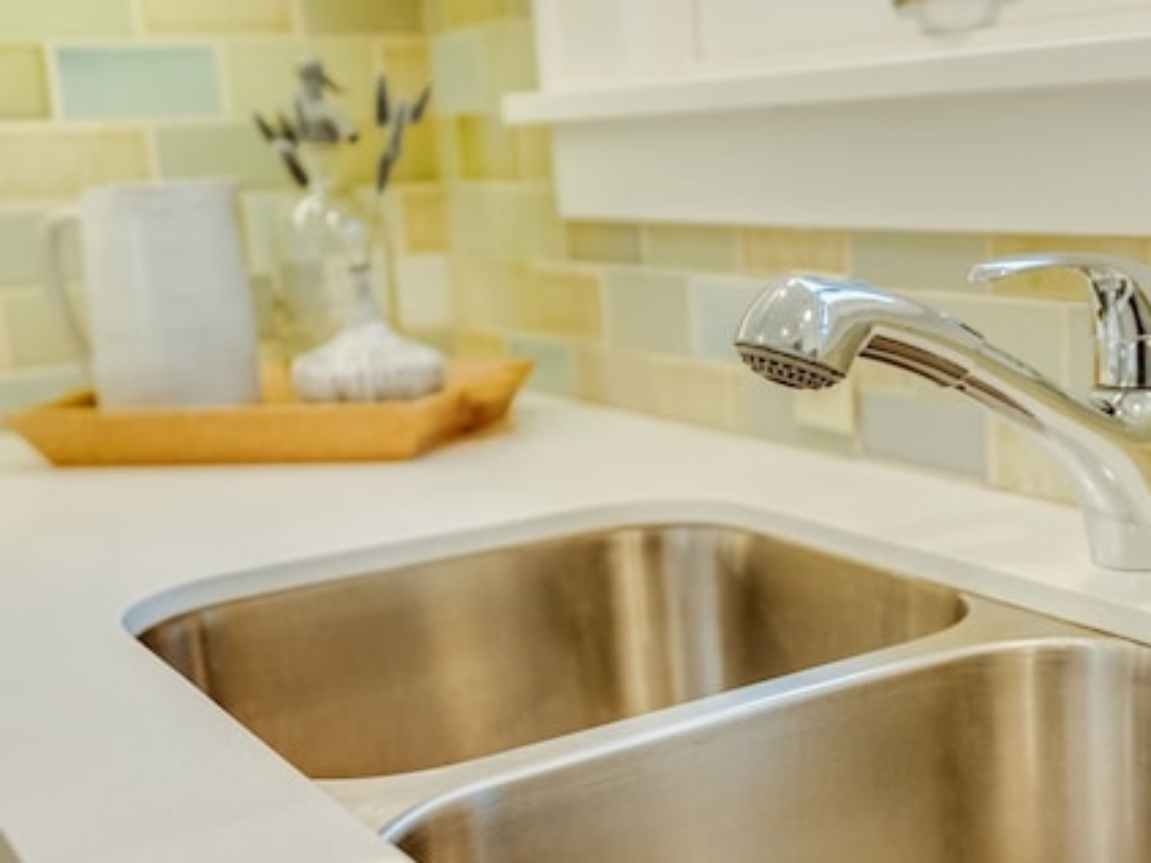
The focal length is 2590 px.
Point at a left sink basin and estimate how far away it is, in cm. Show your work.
Pixel: (531, 638)
Edge pixels: (189, 679), (948, 589)
Span in the image = √((948 − 189)² + (679 − 589)²) = 764 px
True span ≈ 45.0 cm
Distance from the camera = focal length × true span / span in the image = 2590 × 45.0 / 764 = 152.6 cm
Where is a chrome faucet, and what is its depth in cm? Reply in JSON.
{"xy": [1076, 428], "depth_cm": 131.5}
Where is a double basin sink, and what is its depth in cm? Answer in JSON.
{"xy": [861, 807], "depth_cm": 125.6}
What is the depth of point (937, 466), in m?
1.620
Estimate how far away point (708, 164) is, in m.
1.741
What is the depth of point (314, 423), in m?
1.757
